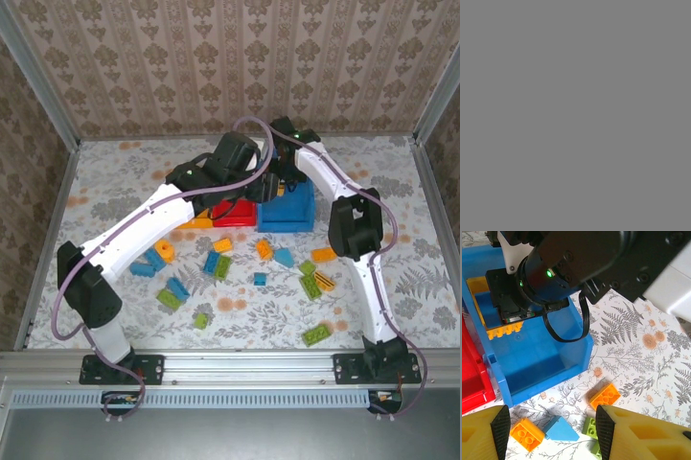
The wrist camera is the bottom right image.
The remaining forward travel before the fingers are even with the orange lego at (525,434) is 135 mm.
You point straight at the orange lego at (525,434) after moving 41 mm to the left and 184 mm down.
To center on the blue container at (539,383), the arm must translate left.
In the pointing direction, the distance still to close between the jaws and the blue container at (539,383) is 171 mm.
